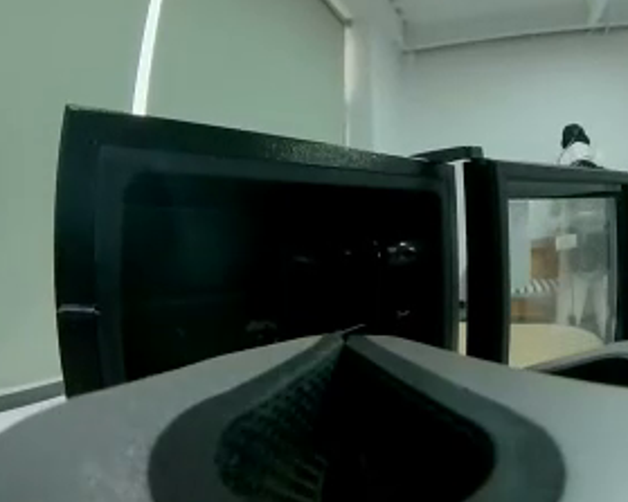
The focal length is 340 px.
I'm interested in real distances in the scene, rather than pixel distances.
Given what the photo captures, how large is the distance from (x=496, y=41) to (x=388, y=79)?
1211 millimetres

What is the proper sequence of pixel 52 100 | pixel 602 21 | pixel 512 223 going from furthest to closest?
pixel 602 21 → pixel 52 100 → pixel 512 223

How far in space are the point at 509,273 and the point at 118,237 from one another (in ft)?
1.174

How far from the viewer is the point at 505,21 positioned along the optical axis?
242.3 centimetres

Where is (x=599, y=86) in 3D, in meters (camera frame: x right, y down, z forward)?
(2.580, -1.353, 2.219)

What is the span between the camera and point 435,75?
9.563ft

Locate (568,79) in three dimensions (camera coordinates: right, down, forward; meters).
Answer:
(2.326, -1.455, 2.346)

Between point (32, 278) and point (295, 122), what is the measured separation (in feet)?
5.012

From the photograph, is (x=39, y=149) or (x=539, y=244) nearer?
(x=539, y=244)

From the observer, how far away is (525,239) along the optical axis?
370 mm

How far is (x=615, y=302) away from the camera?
0.468 metres

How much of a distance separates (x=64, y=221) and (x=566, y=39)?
3.767 metres

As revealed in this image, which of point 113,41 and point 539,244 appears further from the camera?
point 113,41

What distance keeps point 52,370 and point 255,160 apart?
112.5cm

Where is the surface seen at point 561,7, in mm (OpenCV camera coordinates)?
(2283, -2113, 2124)

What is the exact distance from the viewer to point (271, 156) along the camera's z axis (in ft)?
0.754

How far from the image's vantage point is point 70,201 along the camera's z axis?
0.518 feet

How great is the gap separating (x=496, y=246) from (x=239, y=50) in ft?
5.060

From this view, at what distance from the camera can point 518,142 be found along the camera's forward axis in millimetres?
2645

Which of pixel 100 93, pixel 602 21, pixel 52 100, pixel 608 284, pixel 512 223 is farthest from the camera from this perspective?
pixel 602 21

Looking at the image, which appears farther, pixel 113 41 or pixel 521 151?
pixel 521 151

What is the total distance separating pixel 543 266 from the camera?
397mm

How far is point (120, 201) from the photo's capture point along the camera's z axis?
0.174 metres
